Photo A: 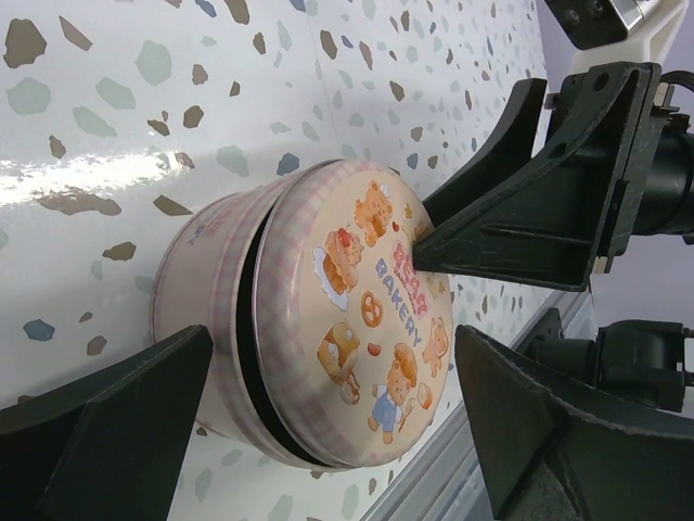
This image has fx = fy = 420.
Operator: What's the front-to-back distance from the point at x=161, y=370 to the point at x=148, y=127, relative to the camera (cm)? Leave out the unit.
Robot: 8.2
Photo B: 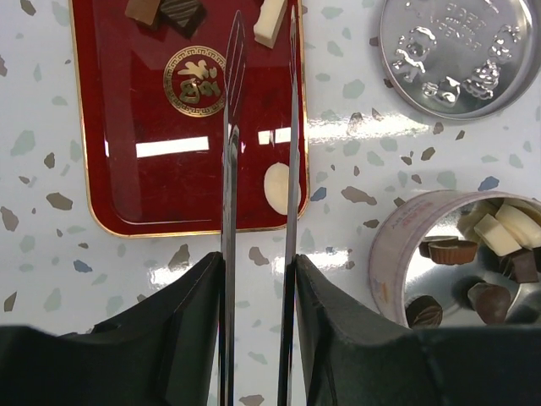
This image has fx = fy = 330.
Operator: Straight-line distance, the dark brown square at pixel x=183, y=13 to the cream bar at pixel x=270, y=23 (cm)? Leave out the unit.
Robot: 6.5
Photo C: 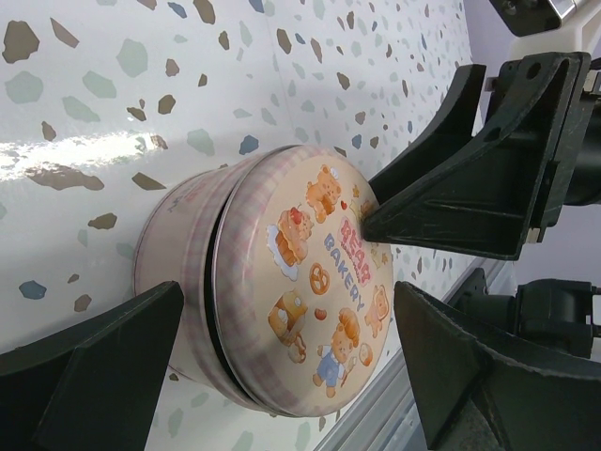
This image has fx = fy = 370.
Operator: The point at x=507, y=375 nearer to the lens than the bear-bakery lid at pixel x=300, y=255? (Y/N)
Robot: Y.
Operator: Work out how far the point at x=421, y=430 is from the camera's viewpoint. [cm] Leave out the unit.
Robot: 39.9
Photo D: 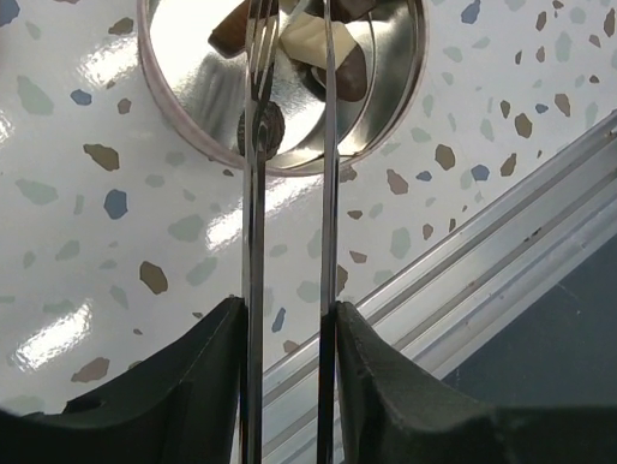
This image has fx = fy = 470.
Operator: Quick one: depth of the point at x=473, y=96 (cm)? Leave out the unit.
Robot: 31.9
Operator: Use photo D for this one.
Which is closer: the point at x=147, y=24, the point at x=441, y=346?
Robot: point at x=147, y=24
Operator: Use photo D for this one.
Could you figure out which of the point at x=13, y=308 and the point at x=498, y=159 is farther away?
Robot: point at x=498, y=159
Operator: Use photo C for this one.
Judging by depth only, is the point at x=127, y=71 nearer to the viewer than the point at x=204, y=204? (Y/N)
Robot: N.
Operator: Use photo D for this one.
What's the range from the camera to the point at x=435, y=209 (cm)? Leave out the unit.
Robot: 32.2
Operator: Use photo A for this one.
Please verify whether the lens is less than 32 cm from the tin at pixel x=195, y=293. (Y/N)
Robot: Y.
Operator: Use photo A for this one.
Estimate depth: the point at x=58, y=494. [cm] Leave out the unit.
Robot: 7.1
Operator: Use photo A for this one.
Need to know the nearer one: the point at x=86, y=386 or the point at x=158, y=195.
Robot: point at x=86, y=386
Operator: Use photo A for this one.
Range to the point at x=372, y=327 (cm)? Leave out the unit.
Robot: 17.2
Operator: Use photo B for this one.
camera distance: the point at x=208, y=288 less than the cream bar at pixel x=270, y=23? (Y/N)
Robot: Y.
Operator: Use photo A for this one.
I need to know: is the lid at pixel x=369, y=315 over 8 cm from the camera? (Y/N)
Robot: Y.
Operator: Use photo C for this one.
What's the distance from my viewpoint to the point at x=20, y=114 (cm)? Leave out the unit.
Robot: 15.7
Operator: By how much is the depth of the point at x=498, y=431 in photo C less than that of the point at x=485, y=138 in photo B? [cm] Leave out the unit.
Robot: 20.8
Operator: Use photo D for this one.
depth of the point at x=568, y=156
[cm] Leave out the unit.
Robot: 35.4
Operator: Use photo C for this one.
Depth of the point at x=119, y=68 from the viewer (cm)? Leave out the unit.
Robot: 19.0
